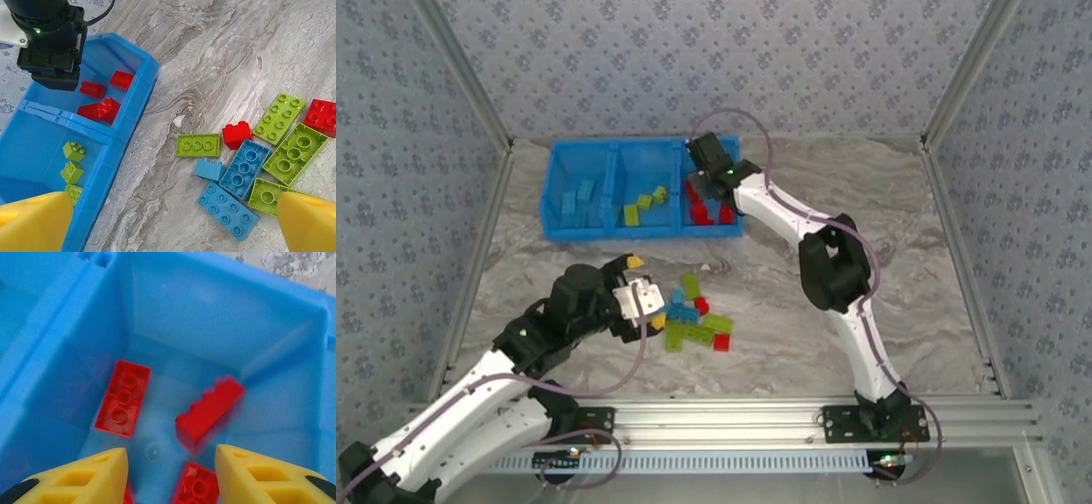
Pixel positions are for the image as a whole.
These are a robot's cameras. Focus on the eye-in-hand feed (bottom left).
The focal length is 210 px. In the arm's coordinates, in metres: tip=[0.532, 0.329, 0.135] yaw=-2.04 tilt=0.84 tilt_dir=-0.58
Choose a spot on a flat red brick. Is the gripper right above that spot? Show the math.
Flat red brick: at (123, 399)
Going straight down, the gripper lands at: (156, 459)
Offset right in the picture: about -0.030 m
Offset up in the picture: about 0.049 m
Picture right, in the arm's axes = (cos(yaw), sin(yaw)) = (cos(-2.04), sin(-2.04)) = (-0.452, -0.892)
Picture up, in the arm's axes = (-sin(yaw), cos(yaw)) = (0.892, -0.452)
Move = offset right * picture right + offset up * picture up = -0.030 * (-0.452, -0.892) + 0.049 * (0.892, -0.452) = (0.057, 0.005) m
Target = tip + move = (0.532, 0.329) + (0.057, 0.005) = (0.589, 0.334) m
Length of the move = sqrt(0.057^2 + 0.005^2) = 0.057 m
Lined up (within 0.02 m)? 0.057 >= 0.02, so no
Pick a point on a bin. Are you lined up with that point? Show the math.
Bin: at (220, 320)
Going straight down, the gripper lands at: (156, 459)
Offset right in the picture: about 0.047 m
Offset up in the picture: about 0.102 m
Picture right, in the arm's axes = (cos(yaw), sin(yaw)) = (cos(-2.04), sin(-2.04)) = (-0.452, -0.892)
Picture up, in the arm's axes = (-sin(yaw), cos(yaw)) = (0.892, -0.452)
Move = offset right * picture right + offset up * picture up = 0.047 * (-0.452, -0.892) + 0.102 * (0.892, -0.452) = (0.070, -0.088) m
Target = tip + move = (0.532, 0.329) + (0.070, -0.088) = (0.602, 0.241) m
Length of the move = sqrt(0.070^2 + (-0.088)^2) = 0.112 m
Lined up (within 0.02 m)? 0.112 >= 0.02, so no
